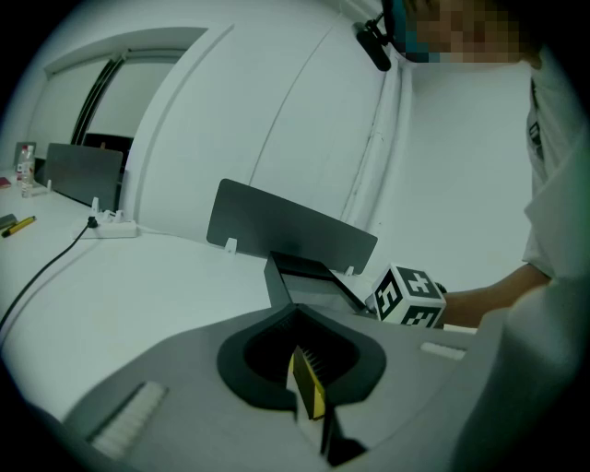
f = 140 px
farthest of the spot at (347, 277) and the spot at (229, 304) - the spot at (347, 277)
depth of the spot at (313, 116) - 556 mm
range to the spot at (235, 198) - 447 mm
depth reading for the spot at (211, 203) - 525 mm
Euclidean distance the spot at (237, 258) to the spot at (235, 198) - 213 mm
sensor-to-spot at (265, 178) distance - 577 mm
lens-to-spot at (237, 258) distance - 479 mm
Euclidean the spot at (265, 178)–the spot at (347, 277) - 636 mm
